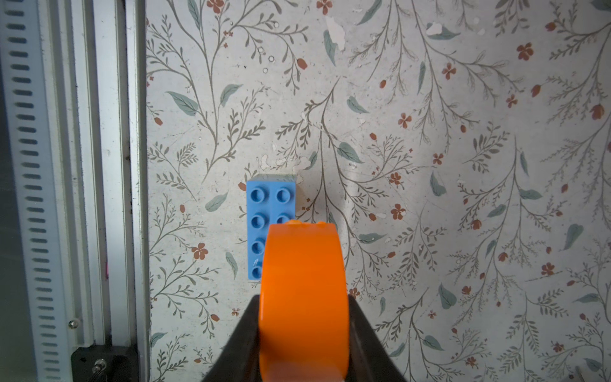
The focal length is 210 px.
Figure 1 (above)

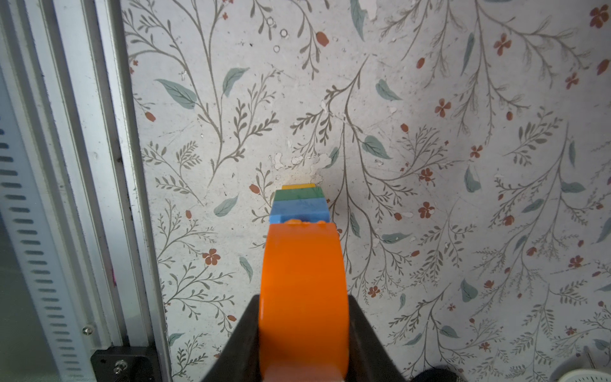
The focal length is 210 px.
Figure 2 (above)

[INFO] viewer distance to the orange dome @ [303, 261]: 8.4 centimeters
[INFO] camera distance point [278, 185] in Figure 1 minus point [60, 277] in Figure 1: -10.5 centimeters
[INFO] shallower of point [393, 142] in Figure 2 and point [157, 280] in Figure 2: Point [393, 142] in Figure 2
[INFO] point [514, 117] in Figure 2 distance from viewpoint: 19.7 centimeters
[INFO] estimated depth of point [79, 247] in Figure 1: 23.5 centimeters
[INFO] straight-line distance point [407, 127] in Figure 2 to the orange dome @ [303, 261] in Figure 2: 16.6 centimeters
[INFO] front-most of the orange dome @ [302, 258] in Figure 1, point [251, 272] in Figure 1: The orange dome @ [302, 258] in Figure 1
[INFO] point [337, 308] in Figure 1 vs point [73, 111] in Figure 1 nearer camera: Point [337, 308] in Figure 1
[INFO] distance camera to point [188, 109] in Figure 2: 18.3 centimeters
